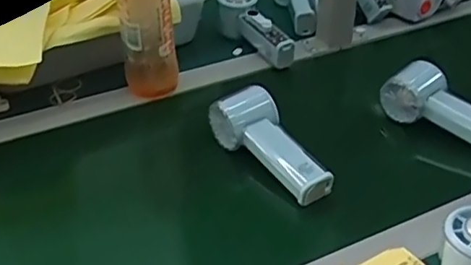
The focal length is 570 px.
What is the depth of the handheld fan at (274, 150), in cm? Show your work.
Opposite edges: (224, 96), (309, 204)
True size ≈ 14.1 cm
Size in the image = √((309 - 224)² + (204 - 96)²) = 137 px
Depth = focal length · true size / size in the image = 570 · 14.1 / 137 = 58.7 cm
